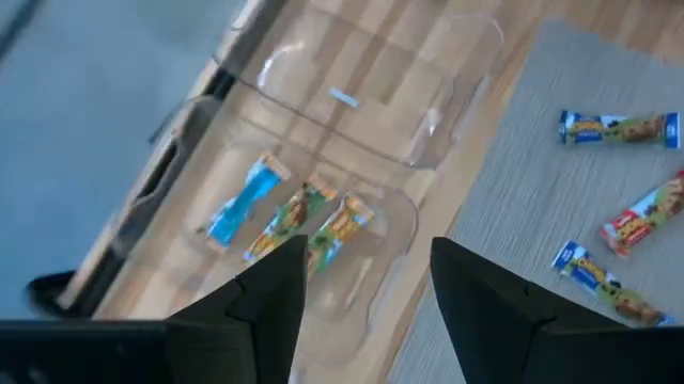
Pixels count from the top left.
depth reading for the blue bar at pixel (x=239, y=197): 395 mm.
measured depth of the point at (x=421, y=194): 420 mm.
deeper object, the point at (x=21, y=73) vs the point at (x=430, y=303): The point at (x=21, y=73).
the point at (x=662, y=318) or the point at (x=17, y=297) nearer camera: The point at (x=662, y=318).
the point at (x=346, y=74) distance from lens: 437 mm.
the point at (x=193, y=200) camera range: 421 mm.
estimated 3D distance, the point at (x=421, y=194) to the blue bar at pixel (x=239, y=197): 214 mm.
